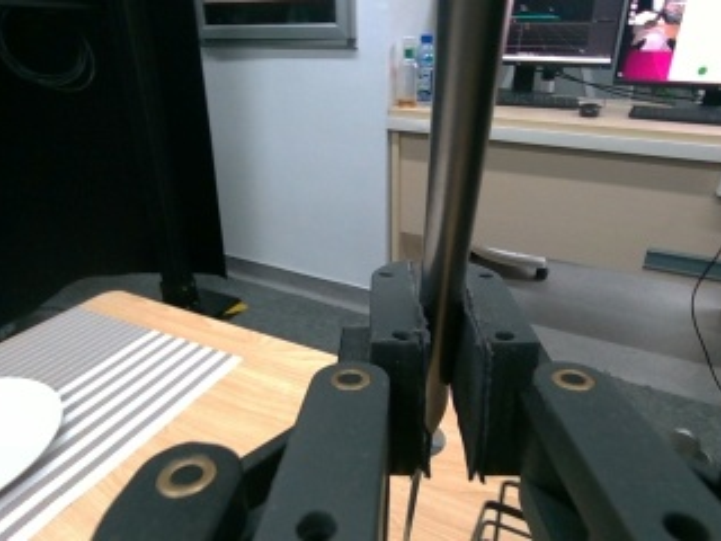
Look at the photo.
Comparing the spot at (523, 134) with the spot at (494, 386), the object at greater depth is the spot at (523, 134).
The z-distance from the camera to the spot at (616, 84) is 1517 mm.
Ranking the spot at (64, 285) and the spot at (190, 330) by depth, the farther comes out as the spot at (64, 285).
